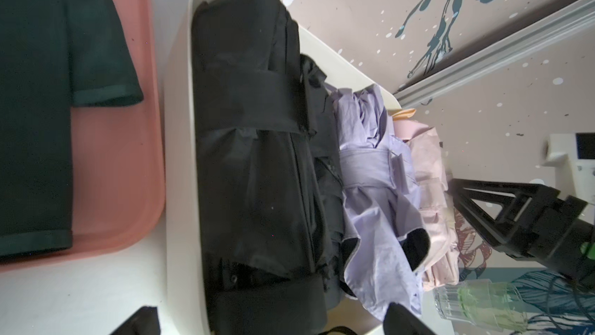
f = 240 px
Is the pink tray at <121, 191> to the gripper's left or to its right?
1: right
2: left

2

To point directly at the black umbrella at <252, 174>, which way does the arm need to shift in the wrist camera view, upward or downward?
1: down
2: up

2

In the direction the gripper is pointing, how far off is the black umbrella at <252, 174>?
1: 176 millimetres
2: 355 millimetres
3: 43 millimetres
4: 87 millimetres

3

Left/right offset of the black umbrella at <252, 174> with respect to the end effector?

10 millimetres left.

